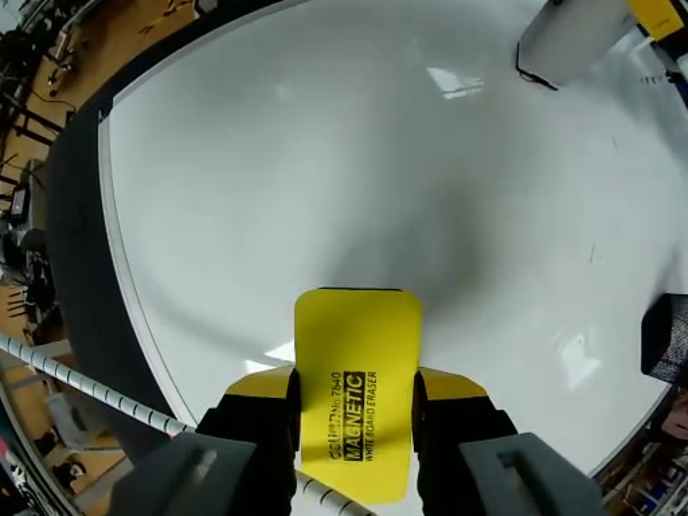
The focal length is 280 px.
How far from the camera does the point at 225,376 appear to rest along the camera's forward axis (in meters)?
0.167

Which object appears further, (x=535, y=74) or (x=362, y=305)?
(x=535, y=74)

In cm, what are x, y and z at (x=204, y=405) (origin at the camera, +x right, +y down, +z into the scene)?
(-10.1, 10.6, 16.7)

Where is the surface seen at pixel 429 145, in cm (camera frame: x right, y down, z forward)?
(5.5, -7.2, 16.7)

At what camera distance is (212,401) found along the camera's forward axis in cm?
16.7

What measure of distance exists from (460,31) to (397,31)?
58mm

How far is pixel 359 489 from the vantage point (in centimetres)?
9.2

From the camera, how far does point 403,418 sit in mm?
98

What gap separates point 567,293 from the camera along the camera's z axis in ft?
0.525

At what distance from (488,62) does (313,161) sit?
16.7cm

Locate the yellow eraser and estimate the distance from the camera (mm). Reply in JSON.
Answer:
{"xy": [355, 321], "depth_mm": 104}

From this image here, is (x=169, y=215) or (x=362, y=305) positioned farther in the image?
(x=169, y=215)

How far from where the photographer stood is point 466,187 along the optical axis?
6.51 inches

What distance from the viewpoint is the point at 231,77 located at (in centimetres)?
17.4

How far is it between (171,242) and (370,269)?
0.137m

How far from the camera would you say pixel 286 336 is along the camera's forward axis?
0.546 feet

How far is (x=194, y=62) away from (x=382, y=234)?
218 mm
